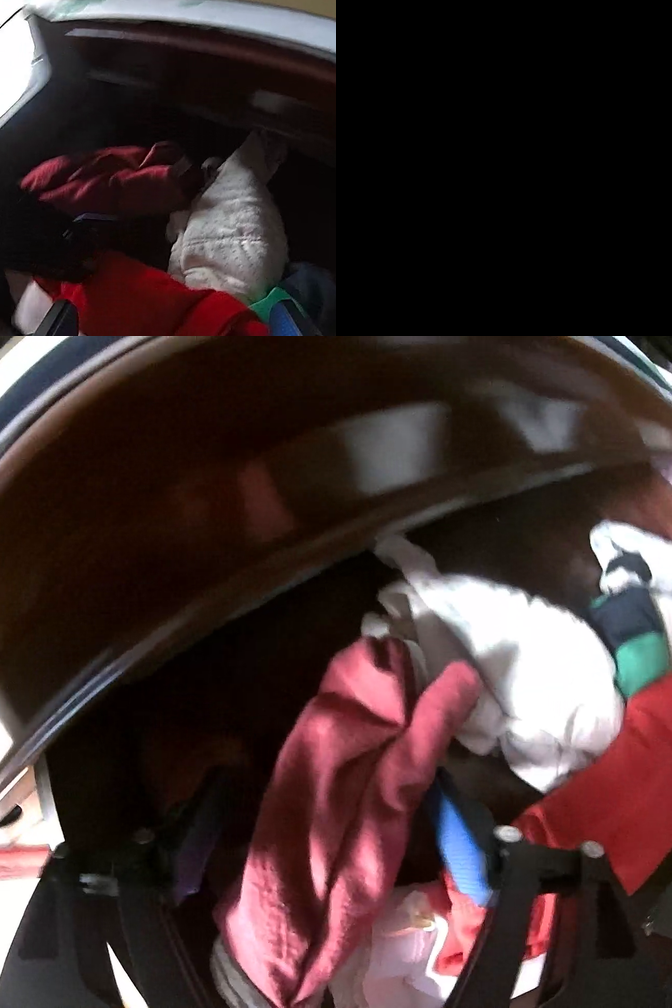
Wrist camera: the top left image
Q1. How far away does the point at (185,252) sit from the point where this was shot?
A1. 21.2 centimetres

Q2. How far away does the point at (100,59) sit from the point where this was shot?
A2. 19.7 centimetres

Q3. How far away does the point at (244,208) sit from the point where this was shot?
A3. 21.2 centimetres

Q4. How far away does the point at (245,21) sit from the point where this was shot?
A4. 13.8 centimetres

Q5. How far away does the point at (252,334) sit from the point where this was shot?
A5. 14.0 centimetres

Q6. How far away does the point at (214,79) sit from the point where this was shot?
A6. 15.5 centimetres

